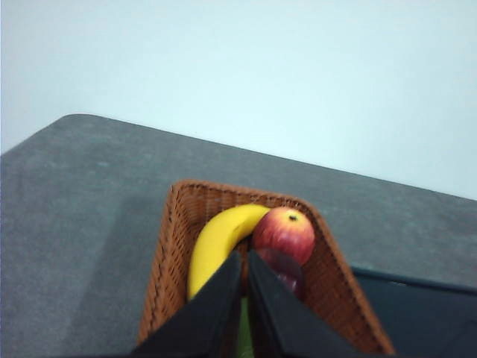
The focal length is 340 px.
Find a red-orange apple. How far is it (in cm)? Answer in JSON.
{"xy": [284, 230], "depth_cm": 36.7}
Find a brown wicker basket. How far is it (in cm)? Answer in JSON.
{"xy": [335, 296], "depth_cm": 33.6}
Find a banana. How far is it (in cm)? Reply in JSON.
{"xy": [235, 223], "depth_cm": 39.2}
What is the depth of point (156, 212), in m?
0.464
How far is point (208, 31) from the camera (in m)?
0.645
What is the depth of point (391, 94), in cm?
72.3
